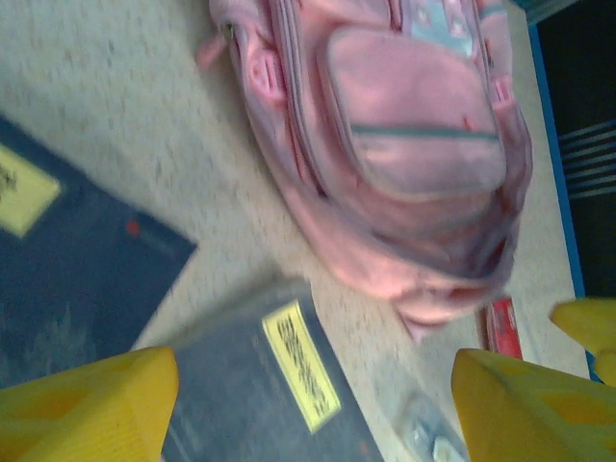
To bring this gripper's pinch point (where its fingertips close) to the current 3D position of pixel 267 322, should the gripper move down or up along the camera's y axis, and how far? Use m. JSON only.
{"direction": "down", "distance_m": 0.029}

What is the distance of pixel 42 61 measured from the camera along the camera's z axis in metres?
0.214

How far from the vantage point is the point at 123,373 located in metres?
0.075

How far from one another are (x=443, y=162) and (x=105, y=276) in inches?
10.76

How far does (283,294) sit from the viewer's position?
26.3 cm

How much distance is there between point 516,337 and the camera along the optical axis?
46.2cm

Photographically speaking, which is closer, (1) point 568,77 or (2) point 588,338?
(2) point 588,338

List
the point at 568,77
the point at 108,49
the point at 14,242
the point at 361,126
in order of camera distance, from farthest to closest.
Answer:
the point at 568,77, the point at 361,126, the point at 108,49, the point at 14,242

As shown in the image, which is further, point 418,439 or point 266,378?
point 418,439

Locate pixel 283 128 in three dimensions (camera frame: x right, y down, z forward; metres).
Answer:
(-0.018, -0.073, 0.269)

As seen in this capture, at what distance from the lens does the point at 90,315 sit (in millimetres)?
197

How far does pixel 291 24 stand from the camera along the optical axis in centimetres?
26.6

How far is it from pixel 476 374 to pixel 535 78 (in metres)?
0.739

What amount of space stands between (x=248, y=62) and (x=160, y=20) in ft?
0.231

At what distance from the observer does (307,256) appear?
304 millimetres

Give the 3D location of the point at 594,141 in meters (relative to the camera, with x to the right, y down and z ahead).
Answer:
(0.494, -0.154, 0.639)

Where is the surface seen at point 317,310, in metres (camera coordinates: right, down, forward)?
(0.007, 0.064, 0.302)

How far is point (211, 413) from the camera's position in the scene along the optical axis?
23.1 centimetres

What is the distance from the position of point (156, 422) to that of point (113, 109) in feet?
0.690

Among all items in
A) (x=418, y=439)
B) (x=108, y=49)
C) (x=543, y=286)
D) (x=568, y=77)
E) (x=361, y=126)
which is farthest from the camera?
(x=568, y=77)

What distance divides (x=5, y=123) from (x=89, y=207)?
0.053 meters

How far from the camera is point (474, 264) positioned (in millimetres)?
335

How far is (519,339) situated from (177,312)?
1.391ft

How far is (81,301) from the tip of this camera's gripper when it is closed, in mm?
159

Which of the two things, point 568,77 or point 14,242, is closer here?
point 14,242

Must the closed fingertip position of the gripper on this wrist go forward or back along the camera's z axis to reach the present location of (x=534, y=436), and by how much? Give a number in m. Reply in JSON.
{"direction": "back", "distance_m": 0.033}

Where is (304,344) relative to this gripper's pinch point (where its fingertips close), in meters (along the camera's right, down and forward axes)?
(-0.004, 0.048, 0.177)
